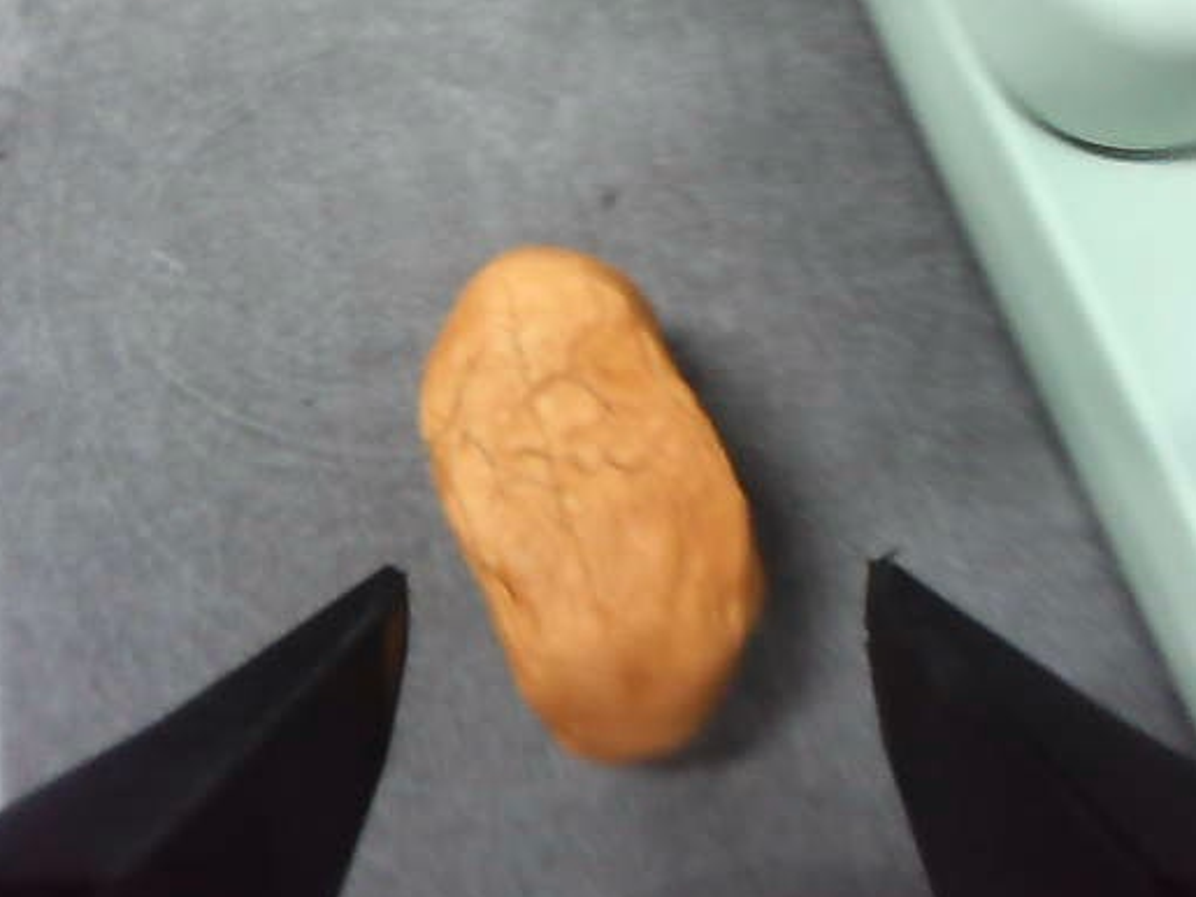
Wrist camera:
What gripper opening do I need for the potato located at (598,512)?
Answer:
1.8 inches
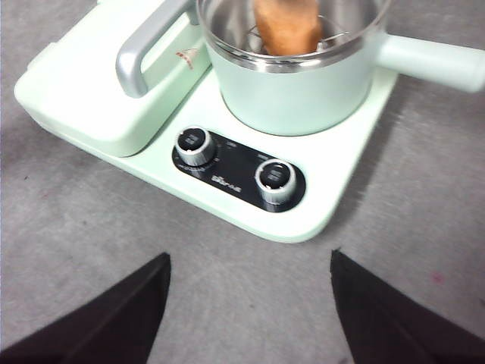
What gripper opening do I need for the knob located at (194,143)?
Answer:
1.3 inches
